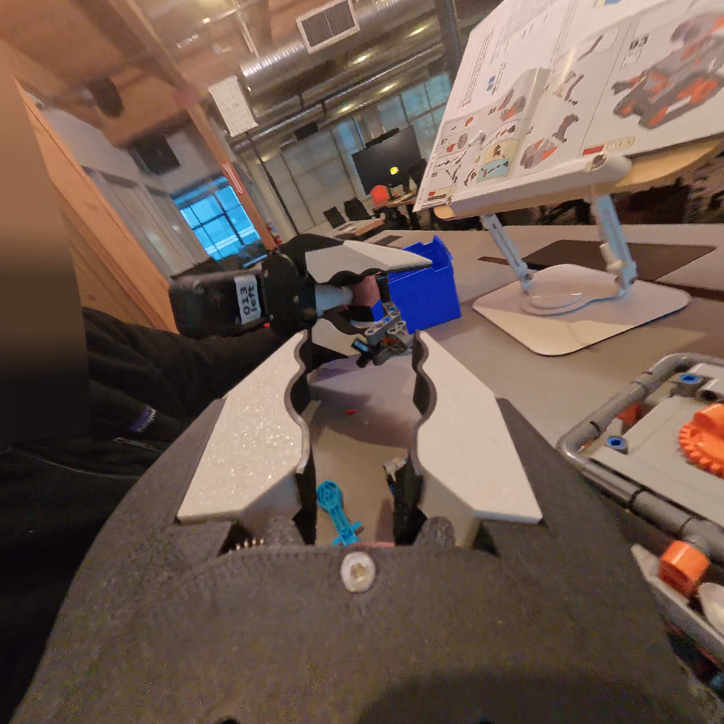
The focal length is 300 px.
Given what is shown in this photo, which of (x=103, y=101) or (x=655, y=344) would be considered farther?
(x=103, y=101)

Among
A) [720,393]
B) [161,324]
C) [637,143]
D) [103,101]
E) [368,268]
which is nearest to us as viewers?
[720,393]

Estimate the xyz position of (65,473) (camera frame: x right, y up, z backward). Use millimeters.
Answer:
(-246, -92, -251)

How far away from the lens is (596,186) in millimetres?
269

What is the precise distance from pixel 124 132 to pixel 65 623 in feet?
19.814

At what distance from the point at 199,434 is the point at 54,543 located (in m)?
0.252

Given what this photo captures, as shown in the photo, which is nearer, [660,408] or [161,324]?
[660,408]

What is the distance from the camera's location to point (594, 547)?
5.7 centimetres

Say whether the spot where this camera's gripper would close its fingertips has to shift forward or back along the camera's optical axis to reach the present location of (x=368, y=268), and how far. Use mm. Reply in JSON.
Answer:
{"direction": "forward", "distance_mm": 57}

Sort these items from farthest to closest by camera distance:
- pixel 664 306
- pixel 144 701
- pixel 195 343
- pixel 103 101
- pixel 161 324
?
pixel 103 101 → pixel 161 324 → pixel 195 343 → pixel 664 306 → pixel 144 701

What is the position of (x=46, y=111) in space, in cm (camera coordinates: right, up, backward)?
(-330.8, 262.8, -318.5)

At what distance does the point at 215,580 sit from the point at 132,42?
564.3 centimetres

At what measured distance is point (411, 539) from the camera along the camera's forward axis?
239 millimetres

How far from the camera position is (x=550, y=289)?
0.450 m

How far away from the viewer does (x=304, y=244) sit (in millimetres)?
240

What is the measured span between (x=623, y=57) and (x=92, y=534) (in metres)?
0.592

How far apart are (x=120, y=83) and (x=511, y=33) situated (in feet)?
18.654

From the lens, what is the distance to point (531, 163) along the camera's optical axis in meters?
0.319

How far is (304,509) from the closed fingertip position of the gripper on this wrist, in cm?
22.2

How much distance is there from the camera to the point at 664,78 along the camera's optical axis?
0.235 meters

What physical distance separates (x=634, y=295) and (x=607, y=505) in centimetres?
37.1

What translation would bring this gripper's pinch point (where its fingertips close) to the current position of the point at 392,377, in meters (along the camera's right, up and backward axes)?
(0.044, -0.037, -0.295)

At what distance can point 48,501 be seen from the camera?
23.0cm

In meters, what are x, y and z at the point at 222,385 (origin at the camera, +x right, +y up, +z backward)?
(-0.211, -0.036, -0.458)

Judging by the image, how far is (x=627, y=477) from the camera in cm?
11.0

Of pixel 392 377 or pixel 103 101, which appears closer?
pixel 392 377

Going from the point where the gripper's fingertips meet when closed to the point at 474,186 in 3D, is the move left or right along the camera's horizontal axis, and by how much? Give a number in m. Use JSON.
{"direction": "right", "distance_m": 0.147}
